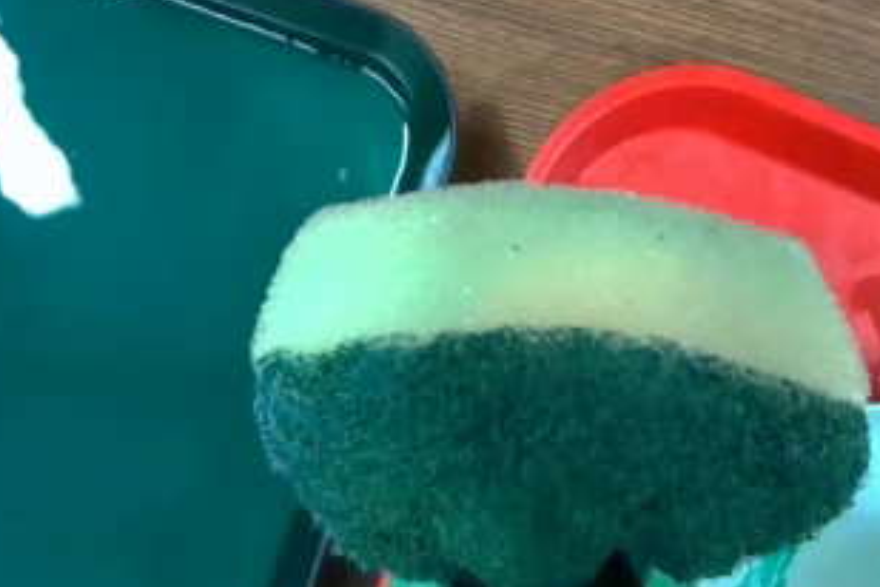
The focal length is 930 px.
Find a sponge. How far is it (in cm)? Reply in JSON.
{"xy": [559, 366], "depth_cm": 7.7}
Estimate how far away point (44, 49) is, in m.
0.21
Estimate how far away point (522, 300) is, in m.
0.08
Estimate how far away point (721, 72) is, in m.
0.23
